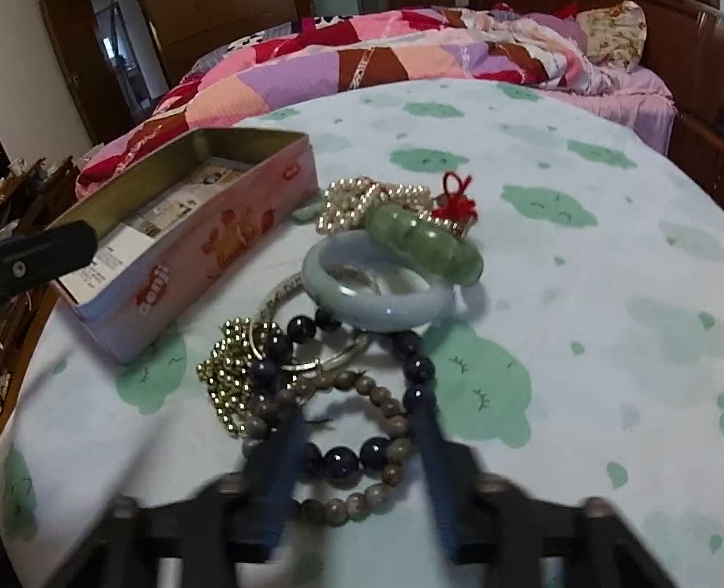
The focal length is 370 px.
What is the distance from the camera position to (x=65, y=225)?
0.10 metres

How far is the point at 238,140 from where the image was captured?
0.30 meters

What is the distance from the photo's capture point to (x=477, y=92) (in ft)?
1.27

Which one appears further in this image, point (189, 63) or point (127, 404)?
point (189, 63)

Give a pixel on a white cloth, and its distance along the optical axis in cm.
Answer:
[605, 333], 14.9 cm

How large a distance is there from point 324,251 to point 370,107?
29.0 centimetres

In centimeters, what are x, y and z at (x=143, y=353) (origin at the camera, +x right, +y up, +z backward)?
(-12.3, -3.1, -17.8)

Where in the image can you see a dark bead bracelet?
(356, 452)

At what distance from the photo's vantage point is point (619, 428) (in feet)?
0.38

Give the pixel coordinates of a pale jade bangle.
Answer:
(380, 297)

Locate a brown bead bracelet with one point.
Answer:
[367,500]

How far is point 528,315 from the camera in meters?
0.17

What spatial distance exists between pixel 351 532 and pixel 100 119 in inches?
156.45

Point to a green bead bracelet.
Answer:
[427,238]

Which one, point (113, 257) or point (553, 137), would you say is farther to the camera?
point (553, 137)

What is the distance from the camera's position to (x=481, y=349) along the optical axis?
0.514 ft

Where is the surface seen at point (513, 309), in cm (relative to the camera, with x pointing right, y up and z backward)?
(7.5, -0.7, -17.0)

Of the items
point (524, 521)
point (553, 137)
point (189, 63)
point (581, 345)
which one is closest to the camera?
point (524, 521)

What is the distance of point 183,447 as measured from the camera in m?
0.14

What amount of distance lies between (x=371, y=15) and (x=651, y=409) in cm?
137.8

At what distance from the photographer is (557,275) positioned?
18.1cm

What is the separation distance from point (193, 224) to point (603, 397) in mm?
222
